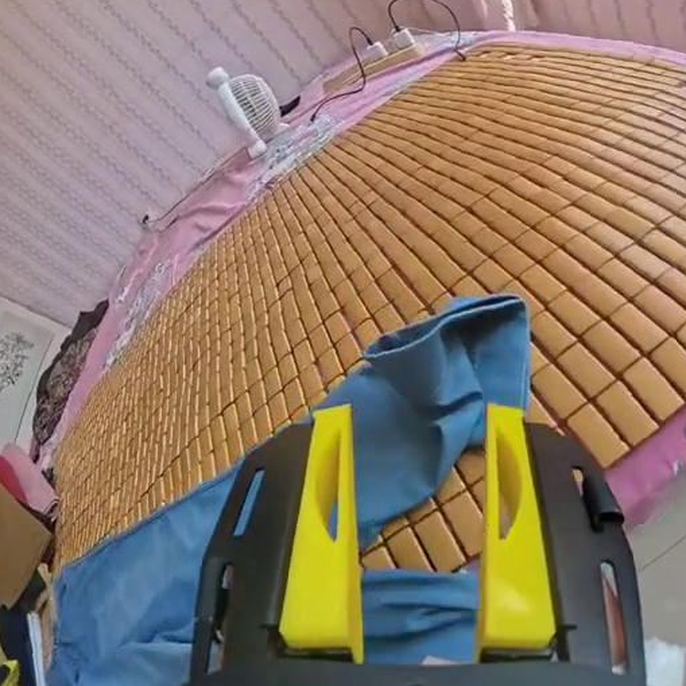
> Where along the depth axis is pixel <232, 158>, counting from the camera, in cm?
about 142.0cm
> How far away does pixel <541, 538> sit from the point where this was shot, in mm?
about 62mm
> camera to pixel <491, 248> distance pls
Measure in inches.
about 12.5in
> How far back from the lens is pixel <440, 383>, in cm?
about 23.7cm
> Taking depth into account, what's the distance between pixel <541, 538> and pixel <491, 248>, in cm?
about 29.9cm
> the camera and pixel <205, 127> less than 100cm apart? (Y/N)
N
